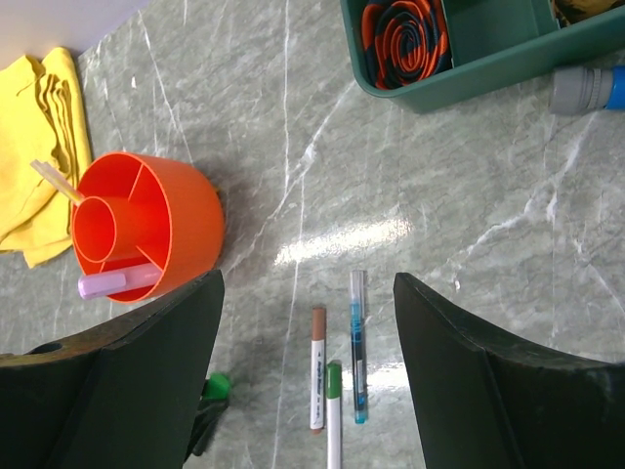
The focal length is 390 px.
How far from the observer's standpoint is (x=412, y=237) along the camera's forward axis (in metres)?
0.336

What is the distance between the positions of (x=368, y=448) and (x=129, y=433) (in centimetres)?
33.2

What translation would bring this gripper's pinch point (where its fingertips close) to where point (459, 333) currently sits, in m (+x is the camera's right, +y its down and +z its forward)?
(0.036, 0.004, -0.064)

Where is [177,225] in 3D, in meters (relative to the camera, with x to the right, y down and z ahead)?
(-0.131, -0.007, 0.353)

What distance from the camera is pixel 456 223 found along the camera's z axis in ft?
1.046

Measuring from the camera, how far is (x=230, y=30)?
43.0 centimetres

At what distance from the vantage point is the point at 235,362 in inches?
16.88

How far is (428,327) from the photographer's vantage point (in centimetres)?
9.9

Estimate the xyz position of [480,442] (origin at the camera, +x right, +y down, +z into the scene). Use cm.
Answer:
(2.9, 3.8, 6.9)

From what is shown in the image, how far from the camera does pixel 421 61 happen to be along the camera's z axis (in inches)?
11.35

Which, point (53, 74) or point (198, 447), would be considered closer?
point (198, 447)

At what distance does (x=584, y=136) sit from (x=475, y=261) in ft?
0.394

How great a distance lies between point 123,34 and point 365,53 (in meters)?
0.408

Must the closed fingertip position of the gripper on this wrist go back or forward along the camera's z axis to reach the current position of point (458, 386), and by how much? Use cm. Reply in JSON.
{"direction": "back", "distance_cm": 7.1}

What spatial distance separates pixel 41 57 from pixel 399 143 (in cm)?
56.8

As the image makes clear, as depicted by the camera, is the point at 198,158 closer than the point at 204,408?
No

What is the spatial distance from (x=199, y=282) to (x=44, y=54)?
0.639 meters

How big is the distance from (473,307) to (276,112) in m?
0.267

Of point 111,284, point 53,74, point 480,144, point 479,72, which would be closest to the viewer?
point 479,72

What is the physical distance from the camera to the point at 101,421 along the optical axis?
0.225 feet

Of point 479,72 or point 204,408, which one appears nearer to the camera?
point 479,72

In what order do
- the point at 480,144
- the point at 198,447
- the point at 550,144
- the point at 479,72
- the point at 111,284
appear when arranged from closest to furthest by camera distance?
the point at 479,72, the point at 550,144, the point at 480,144, the point at 111,284, the point at 198,447

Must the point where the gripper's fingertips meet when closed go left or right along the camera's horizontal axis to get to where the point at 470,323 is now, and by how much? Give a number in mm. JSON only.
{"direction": "right", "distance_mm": 41}

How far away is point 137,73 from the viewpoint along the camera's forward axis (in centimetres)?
50.4

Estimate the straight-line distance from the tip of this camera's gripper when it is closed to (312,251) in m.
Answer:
0.233

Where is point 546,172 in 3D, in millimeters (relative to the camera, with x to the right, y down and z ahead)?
(172, -45, 288)

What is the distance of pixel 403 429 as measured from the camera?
1.116 ft
